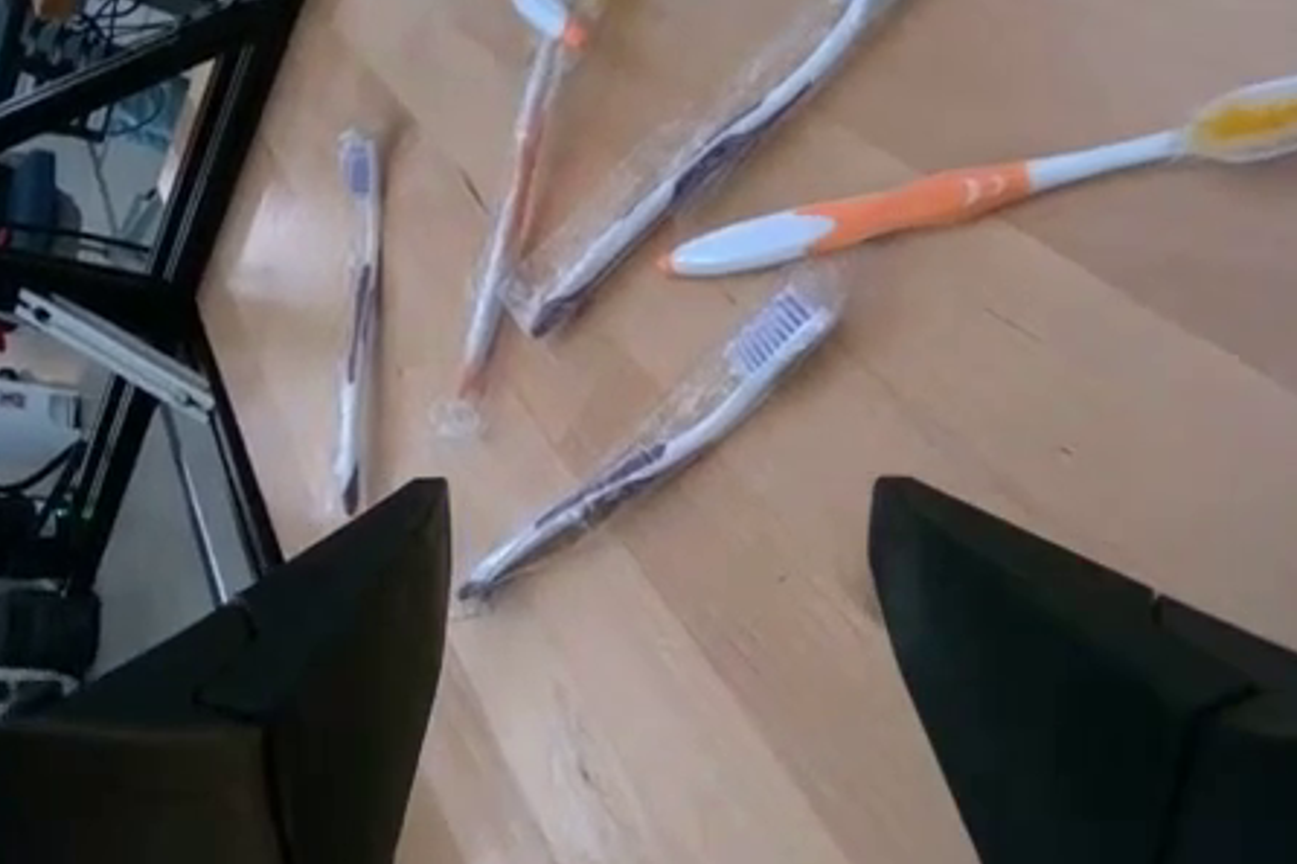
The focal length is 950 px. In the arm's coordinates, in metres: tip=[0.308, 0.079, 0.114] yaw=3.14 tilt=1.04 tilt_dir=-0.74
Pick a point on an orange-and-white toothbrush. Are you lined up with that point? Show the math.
Orange-and-white toothbrush: pixel (1275, 117)
Spot straight below the gripper: (1138, 556)
Gap right in the picture ≈ 0.038 m
Gap up in the picture ≈ 0.074 m
Picture right, in the arm's axes = (cos(yaw), sin(yaw)) = (cos(3.14), sin(3.14)) = (-1.000, 0.002)
Picture up, in the arm's axes = (-sin(yaw), cos(yaw)) = (-0.002, -1.000)
Move = gap right * picture right + gap up * picture up = 0.038 * (-1.000, 0.002) + 0.074 * (-0.002, -1.000) = (-0.038, -0.074) m
Target = tip + move = (0.308, 0.079) + (-0.038, -0.074) = (0.270, 0.005) m
Distance to move = sqrt((-0.038)^2 + (-0.074)^2) = 0.083 m
Lined up (within 0.02 m)? 0.083 >= 0.02, so no
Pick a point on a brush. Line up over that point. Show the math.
Brush: pixel (783, 333)
Spot straight below the gripper: (1138, 556)
Gap right in the picture ≈ -0.075 m
Gap up in the picture ≈ 0.061 m
Picture right, in the arm's axes = (cos(yaw), sin(yaw)) = (cos(3.14), sin(3.14)) = (-1.000, 0.002)
Picture up, in the arm's axes = (-sin(yaw), cos(yaw)) = (-0.002, -1.000)
Move = gap right * picture right + gap up * picture up = -0.075 * (-1.000, 0.002) + 0.061 * (-0.002, -1.000) = (0.075, -0.061) m
Target = tip + move = (0.308, 0.079) + (0.075, -0.061) = (0.383, 0.018) m
Distance to move = sqrt(0.075^2 + (-0.061)^2) = 0.097 m
Already lined up (within 0.02 m)? 0.097 >= 0.02, so no
